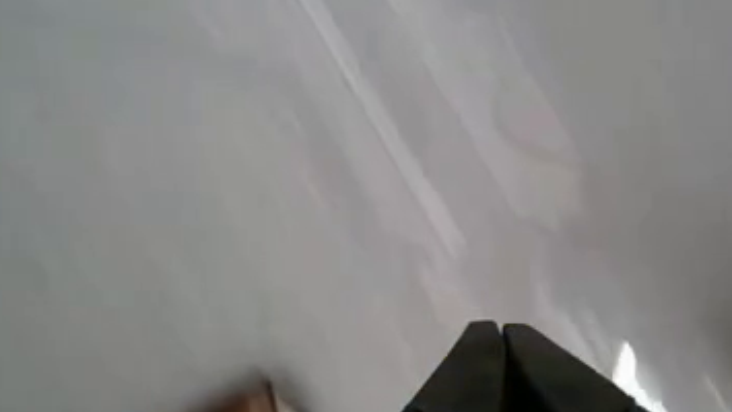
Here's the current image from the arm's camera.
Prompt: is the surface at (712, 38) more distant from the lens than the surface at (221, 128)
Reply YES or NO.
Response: NO.

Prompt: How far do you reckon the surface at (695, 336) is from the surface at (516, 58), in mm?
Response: 106

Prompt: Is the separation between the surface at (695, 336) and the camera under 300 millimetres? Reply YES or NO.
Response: YES.

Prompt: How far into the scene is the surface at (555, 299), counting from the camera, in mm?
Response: 214

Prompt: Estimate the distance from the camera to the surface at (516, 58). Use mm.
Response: 217

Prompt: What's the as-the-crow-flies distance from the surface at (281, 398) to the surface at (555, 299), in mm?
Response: 108

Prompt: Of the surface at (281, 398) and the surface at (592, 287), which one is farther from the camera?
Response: surface at (281, 398)

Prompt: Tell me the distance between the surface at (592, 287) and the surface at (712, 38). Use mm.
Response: 85

